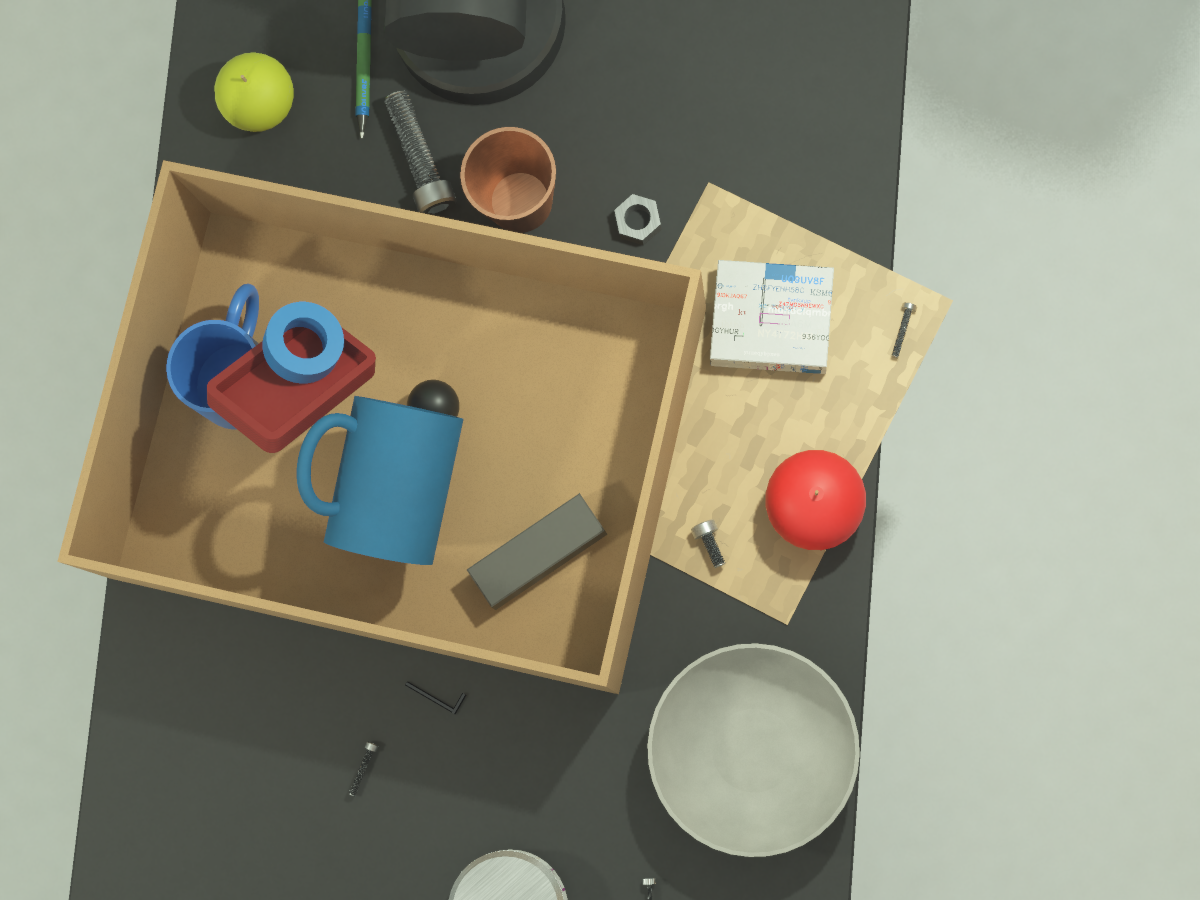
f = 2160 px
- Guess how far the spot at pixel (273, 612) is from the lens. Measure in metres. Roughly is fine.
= 1.6
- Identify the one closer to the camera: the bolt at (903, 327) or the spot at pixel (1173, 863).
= bolt at (903, 327)
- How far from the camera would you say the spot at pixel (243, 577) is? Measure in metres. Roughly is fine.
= 1.6
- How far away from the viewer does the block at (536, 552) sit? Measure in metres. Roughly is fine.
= 1.6
